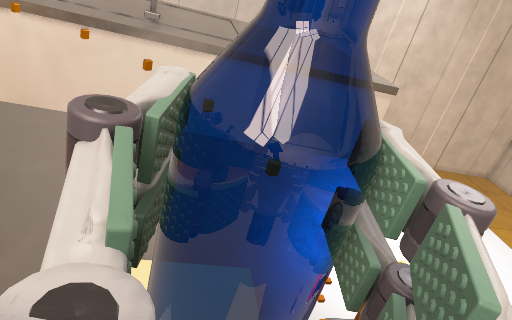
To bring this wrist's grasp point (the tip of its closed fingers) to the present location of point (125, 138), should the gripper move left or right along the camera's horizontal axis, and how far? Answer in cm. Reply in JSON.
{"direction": "left", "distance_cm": 2.9}

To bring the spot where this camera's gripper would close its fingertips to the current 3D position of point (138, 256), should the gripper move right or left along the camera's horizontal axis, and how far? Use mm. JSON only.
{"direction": "left", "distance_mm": 38}

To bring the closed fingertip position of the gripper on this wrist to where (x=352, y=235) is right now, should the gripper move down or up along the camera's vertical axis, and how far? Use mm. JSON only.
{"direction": "down", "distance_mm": 20}

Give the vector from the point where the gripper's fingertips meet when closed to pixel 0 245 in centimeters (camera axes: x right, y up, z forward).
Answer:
(-30.2, -9.4, 29.9)

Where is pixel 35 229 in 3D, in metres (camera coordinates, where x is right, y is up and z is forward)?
(-0.279, -0.088, 0.463)

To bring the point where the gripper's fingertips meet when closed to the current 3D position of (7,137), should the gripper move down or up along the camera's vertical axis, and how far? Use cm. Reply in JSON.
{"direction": "up", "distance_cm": 4.4}

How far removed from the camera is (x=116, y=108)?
0.267 feet

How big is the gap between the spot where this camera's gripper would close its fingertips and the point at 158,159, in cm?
4.2

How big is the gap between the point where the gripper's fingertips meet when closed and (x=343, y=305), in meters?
0.415

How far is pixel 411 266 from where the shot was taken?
0.298 ft

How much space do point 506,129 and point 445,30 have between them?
1.269 metres

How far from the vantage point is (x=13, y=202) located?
0.495 meters

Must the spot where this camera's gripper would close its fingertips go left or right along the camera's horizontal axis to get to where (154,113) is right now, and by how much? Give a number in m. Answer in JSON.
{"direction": "left", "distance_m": 0.028}

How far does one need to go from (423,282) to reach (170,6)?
2473 mm

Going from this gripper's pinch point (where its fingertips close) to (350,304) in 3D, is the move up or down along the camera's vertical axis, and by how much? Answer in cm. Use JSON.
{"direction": "down", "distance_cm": 4.0}

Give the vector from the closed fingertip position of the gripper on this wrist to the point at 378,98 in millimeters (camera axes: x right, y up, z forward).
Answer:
(605, 311, 1691)

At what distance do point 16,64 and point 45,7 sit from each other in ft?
0.902

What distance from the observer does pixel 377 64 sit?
9.700 feet

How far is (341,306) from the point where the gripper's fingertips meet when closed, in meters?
0.413

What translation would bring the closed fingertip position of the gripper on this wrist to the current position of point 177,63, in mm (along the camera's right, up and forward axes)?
(-344, 425, 1463)
